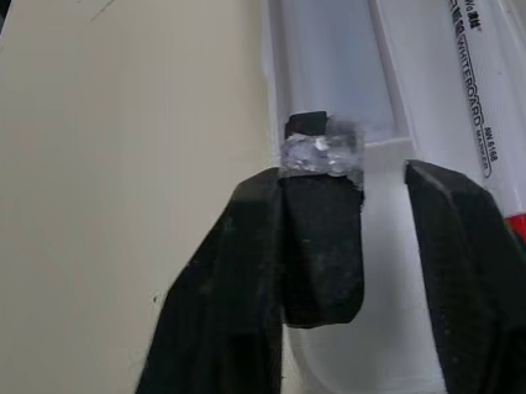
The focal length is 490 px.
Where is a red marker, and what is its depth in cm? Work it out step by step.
Pixel: (510, 174)
Edge pixels: (464, 89), (509, 77)
Size in pixels = √((509 − 464)² + (89 − 77)²) = 47 px
Physical size ≈ 1.4 cm
Distance = focal length × physical size / size in pixels = 490 × 1.4 / 47 = 14.6 cm
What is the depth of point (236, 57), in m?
0.17
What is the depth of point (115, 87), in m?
0.18
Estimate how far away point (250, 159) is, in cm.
15.5
